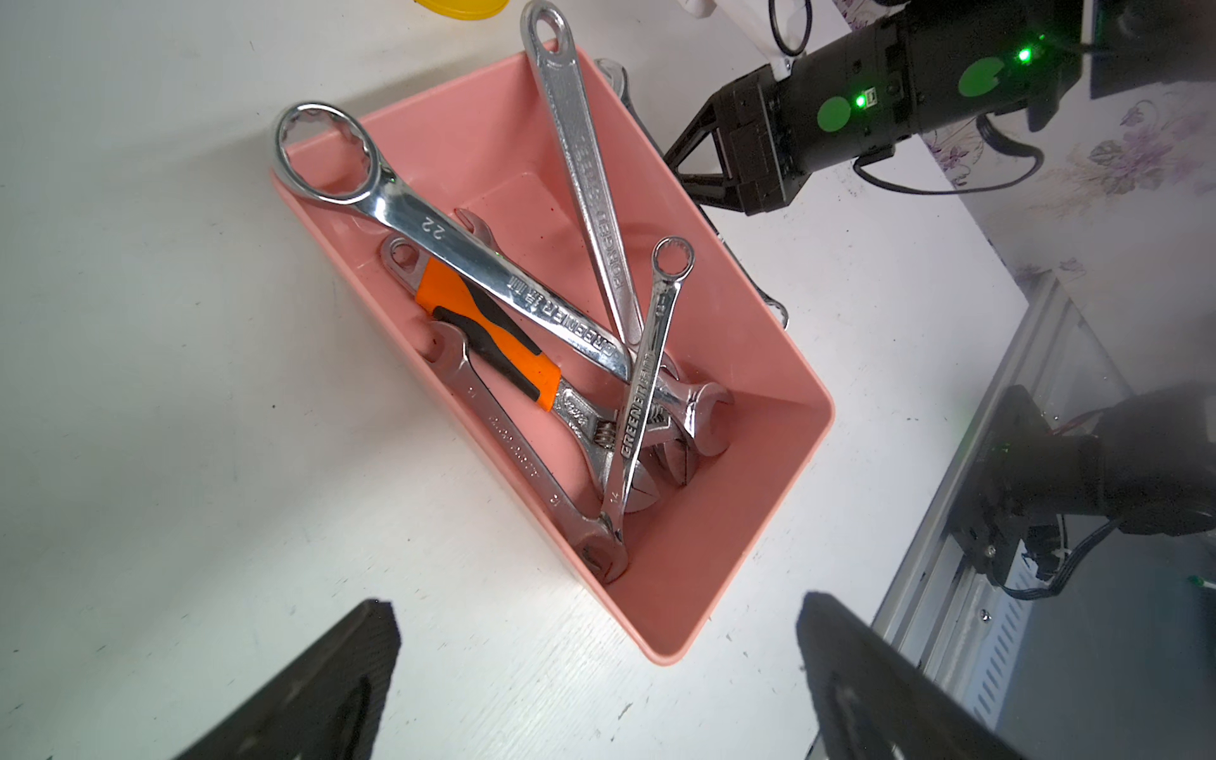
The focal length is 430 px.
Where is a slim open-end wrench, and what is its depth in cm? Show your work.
Location: (601, 550)
Edges: (438, 339), (619, 575)
Apparent size = √((619 - 438)² + (575 - 339)²) = 297 px
Physical size ≈ 15.7 cm
Depth = focal length × physical size / apparent size = 430 × 15.7 / 297 = 22.7 cm
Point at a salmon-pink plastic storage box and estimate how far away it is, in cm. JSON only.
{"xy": [466, 140], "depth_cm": 22.3}
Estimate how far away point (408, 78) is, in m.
0.27
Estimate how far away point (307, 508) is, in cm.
20.0
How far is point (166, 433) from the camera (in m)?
0.19
